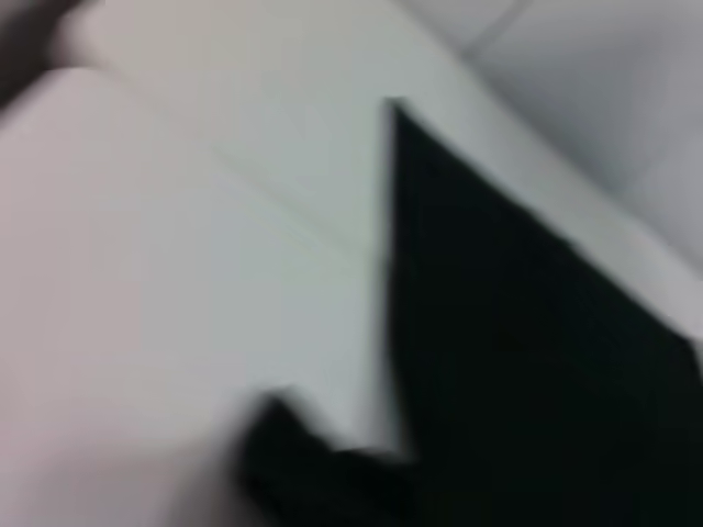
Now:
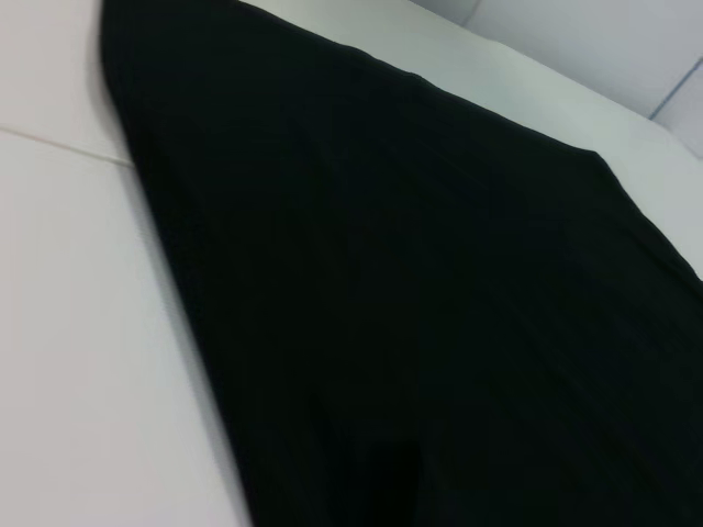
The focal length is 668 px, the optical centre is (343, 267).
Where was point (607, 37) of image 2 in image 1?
out of view
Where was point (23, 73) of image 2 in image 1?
[371, 198]
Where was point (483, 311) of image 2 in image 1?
[636, 456]
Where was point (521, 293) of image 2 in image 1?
[663, 451]
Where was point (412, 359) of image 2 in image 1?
[589, 474]
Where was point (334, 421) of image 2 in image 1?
[543, 498]
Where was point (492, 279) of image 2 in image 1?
[644, 433]
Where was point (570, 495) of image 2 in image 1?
out of view
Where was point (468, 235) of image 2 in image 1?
[629, 392]
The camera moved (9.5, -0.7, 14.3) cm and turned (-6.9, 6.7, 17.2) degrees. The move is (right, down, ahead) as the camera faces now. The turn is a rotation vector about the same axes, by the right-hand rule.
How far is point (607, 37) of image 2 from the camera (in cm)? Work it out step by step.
Same point in image 1: out of view, so can't triangulate
Estimated depth ≈ 103.6 cm
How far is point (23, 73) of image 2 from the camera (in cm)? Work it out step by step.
Same point in image 1: (371, 198)
Lens distortion: small
Without the rotation = (371, 198) rotated by (6.9, -6.7, -17.2) degrees = (259, 122)
Parallax in x = 259 - 23 = 236 px
Pixels from centre = 259 - 343 = -84 px
Depth = (focal length * move right - pixels from centre * move ahead) / parallax = (668 * 9.5 - (-84) * 14.3) / 236 = (6346 - (-1201.2)) / 236 = 7547.2 / 236 = 32.0 cm
